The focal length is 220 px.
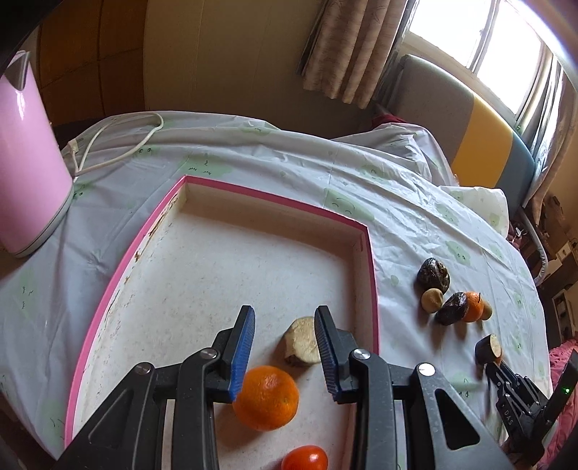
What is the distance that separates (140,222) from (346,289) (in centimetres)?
20.7

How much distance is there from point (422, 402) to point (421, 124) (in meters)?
1.065

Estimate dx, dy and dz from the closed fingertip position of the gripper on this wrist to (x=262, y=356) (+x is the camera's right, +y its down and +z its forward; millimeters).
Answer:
(-15, 38, 12)

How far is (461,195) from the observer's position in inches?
19.45

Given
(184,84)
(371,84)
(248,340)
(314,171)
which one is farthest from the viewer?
(184,84)

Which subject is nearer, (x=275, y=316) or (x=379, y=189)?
(x=275, y=316)

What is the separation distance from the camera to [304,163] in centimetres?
29.5

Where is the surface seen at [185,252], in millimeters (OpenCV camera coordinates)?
(-83, 0, 175)

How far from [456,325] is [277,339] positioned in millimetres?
220

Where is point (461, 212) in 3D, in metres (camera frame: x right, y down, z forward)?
(0.384, -0.087, 0.362)

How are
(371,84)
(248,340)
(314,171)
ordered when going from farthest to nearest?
(371,84) → (314,171) → (248,340)

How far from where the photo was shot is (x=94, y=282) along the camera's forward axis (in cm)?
14.0

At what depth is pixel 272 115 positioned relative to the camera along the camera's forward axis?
3.493ft

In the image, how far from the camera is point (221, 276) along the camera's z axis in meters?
0.171

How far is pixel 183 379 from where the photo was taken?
61 millimetres

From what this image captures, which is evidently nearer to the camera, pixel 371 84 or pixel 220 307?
pixel 220 307

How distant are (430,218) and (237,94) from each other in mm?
1191

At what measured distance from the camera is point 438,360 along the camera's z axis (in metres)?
0.167

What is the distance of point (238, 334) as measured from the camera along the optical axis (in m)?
0.091

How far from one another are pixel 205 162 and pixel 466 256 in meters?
0.423

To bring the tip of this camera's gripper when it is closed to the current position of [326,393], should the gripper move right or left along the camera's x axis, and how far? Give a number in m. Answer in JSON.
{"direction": "right", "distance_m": 0.030}

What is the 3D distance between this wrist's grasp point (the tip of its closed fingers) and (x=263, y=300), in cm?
4.1

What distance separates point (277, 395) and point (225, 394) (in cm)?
5.0

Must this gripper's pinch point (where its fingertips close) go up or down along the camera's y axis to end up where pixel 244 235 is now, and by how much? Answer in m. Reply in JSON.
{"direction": "up", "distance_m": 0.050}

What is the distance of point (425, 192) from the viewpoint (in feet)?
1.133

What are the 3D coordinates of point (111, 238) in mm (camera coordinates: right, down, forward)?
(-169, -14, 169)

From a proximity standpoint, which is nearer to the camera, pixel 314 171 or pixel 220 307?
pixel 220 307
